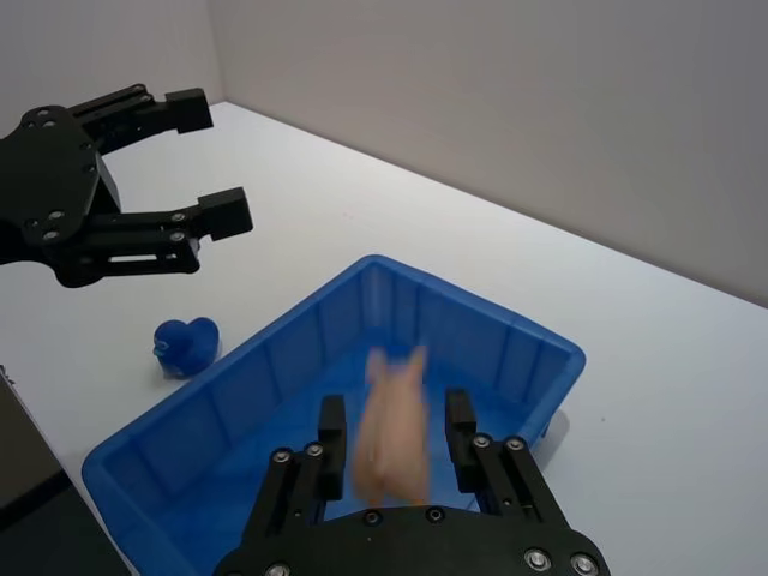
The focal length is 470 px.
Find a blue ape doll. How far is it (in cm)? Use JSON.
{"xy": [187, 345], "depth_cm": 35.5}
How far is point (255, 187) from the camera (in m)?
0.614
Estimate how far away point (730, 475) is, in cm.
30.9
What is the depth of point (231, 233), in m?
0.190
